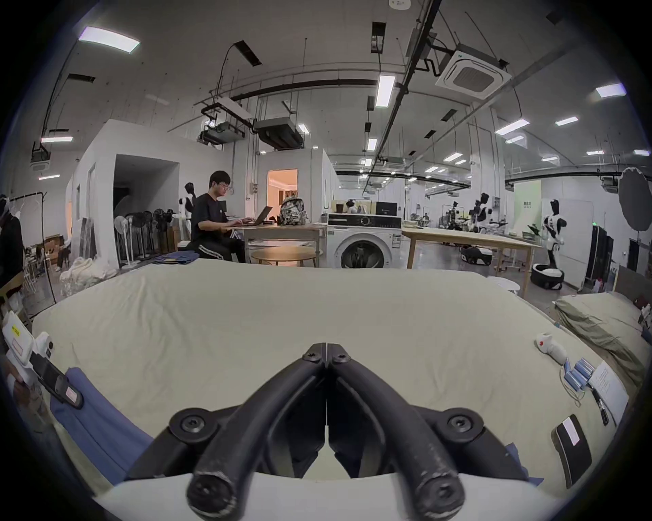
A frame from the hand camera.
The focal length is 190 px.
Need the farther of the spot at 410,334 and the spot at 488,271 from the camera.
=> the spot at 488,271
Estimate depth: the spot at 193,193.
=> around 3.19m
Which of the spot at 160,313 or the spot at 289,151 is the shorter distance from the camera?
=> the spot at 160,313
What's the distance to the spot at 228,312 from the camera position?
=> around 0.52m
What depth would a depth sensor at the camera report for the spot at 277,139?
=> around 4.99m
